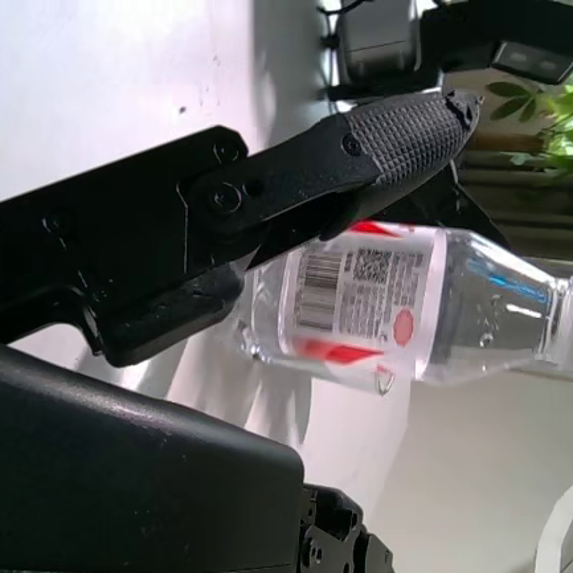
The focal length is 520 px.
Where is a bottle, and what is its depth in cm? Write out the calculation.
Location: (429, 306)
Opposite edges: (438, 384), (452, 230)
Apparent size = sqrt((452 - 438)**2 + (384 - 230)**2) = 155 px
Real size ~ 4.9 cm
Depth = focal length * real size / apparent size = 520 * 4.9 / 155 = 16.4 cm
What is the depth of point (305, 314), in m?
0.17
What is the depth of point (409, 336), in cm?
15.9
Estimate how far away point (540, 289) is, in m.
0.16
